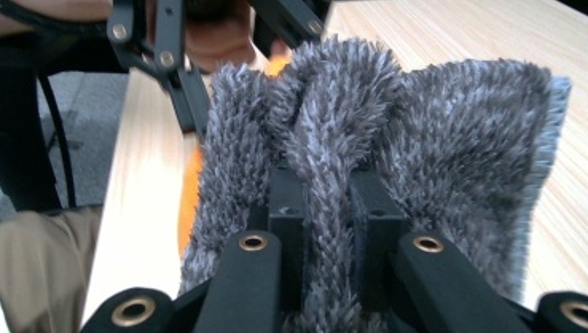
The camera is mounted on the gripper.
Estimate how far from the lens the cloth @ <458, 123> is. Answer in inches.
3.5 in
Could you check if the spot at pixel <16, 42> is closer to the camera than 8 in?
nope
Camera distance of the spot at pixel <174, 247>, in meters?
0.216 m
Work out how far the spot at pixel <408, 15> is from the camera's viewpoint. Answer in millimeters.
475 mm
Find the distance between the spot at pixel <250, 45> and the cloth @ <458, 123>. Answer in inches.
6.5 in
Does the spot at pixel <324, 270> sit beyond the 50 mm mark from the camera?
yep
